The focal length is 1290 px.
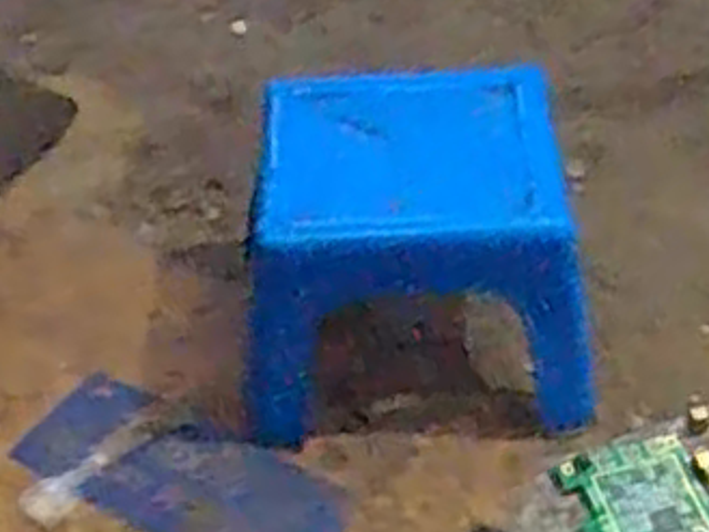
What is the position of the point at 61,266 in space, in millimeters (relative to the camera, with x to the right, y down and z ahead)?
(-281, 0, 1234)

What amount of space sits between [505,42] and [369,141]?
463mm

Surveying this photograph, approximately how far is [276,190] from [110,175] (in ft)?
1.000

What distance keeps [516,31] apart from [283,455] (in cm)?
66.8

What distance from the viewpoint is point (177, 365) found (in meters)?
1.140

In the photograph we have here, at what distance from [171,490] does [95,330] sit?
7.66 inches

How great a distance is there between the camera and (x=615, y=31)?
1491mm

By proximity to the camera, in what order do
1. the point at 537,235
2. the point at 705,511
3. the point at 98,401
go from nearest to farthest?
the point at 705,511, the point at 537,235, the point at 98,401

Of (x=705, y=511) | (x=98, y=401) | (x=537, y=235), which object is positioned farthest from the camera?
(x=98, y=401)

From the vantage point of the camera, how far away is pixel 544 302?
1040 mm

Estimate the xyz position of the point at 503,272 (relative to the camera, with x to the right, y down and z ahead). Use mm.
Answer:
(118, 5, 1025)

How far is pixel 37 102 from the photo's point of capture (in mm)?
1421

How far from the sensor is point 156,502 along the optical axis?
1043mm

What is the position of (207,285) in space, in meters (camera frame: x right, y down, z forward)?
(-0.137, 0.018, 1.204)

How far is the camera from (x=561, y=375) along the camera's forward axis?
1.064 metres

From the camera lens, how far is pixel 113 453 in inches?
42.29

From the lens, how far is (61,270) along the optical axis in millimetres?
1229

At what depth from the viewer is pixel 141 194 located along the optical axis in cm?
128.7

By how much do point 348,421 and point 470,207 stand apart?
0.213 m

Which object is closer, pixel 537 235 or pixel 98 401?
pixel 537 235

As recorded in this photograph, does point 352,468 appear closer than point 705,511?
No

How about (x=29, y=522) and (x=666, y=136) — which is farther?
(x=666, y=136)

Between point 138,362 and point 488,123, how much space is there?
0.373 metres
